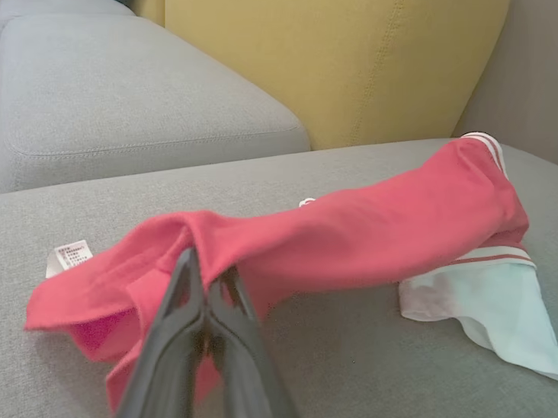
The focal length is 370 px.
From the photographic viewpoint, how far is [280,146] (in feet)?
2.323

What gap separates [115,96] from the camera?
0.624 m

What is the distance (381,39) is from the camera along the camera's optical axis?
666 millimetres

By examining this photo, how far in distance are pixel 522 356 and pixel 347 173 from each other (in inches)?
10.43

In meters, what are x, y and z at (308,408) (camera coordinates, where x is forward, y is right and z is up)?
(0.223, 0.018, -0.119)

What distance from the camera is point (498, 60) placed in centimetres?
82.3

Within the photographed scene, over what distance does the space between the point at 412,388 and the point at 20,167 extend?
54.3cm

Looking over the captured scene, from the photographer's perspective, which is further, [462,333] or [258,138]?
[258,138]

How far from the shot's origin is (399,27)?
2.151ft

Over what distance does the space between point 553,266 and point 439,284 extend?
0.151 meters

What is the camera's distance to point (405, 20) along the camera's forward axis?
65.1 centimetres

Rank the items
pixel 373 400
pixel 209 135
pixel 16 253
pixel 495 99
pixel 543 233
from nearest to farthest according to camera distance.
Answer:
1. pixel 373 400
2. pixel 16 253
3. pixel 543 233
4. pixel 209 135
5. pixel 495 99

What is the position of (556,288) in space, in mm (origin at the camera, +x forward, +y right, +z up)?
(373, 245, -72)

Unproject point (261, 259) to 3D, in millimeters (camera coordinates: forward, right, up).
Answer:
(117, -5, -16)

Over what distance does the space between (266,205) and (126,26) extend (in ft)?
3.636

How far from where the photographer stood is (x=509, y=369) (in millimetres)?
284

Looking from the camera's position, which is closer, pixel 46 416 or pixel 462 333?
pixel 46 416

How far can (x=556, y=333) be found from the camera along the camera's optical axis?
325 millimetres

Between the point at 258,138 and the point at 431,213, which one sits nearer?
the point at 431,213

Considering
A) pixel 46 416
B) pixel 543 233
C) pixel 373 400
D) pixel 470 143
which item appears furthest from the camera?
pixel 543 233

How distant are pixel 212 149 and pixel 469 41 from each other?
495mm

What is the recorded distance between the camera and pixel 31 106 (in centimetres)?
57.0

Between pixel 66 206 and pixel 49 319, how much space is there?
18.6 centimetres
